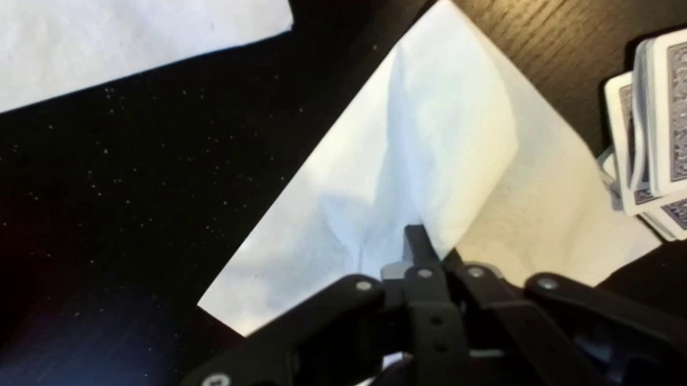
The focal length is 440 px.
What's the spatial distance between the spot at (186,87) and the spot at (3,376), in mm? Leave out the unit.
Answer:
184
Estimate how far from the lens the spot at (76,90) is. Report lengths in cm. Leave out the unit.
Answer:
16.9
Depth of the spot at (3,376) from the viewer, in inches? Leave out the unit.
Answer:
8.8
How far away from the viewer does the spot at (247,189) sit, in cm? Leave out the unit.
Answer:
18.8
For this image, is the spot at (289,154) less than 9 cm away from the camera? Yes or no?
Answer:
no
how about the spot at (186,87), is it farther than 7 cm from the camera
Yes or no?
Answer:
yes
